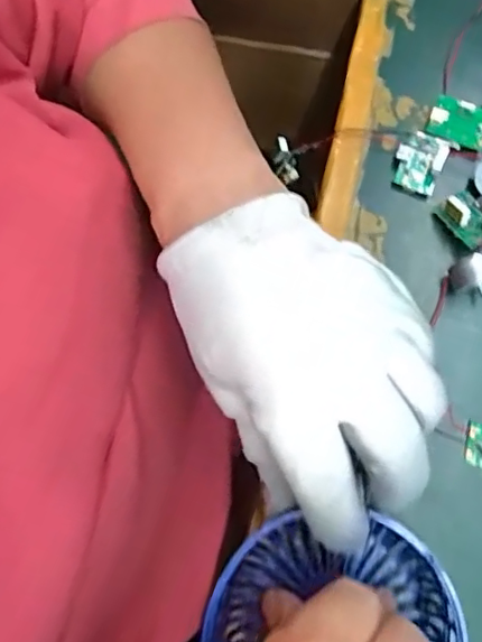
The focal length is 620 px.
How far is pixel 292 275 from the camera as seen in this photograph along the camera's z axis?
211mm

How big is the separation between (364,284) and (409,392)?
0.126 feet

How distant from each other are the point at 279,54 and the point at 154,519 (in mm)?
328

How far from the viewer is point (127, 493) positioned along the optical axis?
0.320 meters

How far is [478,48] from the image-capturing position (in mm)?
314

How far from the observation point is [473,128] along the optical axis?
288mm

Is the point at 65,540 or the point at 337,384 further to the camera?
the point at 65,540

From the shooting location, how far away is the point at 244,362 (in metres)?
0.205

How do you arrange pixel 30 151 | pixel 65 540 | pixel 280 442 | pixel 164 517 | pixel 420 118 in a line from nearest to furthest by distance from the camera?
pixel 280 442 < pixel 30 151 < pixel 65 540 < pixel 420 118 < pixel 164 517

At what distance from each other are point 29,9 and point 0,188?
0.079 metres

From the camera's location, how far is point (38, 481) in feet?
0.819

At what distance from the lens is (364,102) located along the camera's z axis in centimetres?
31.2

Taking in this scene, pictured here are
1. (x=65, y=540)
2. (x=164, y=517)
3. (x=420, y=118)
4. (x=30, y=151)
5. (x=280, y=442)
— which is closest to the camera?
(x=280, y=442)

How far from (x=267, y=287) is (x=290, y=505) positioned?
0.081 meters

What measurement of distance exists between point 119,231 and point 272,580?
0.491 ft

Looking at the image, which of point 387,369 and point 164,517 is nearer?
point 387,369

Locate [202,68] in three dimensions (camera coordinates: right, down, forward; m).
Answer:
(-0.017, -0.114, 0.273)

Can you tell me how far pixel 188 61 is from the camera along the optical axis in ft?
0.896

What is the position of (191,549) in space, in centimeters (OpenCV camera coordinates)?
(-2.4, 12.0, 35.7)

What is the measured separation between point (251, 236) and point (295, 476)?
0.261 feet

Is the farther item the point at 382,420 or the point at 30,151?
the point at 30,151

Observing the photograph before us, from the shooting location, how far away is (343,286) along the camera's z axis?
209 mm

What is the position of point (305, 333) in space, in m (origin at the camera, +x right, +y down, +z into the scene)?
(0.022, 0.004, 0.205)
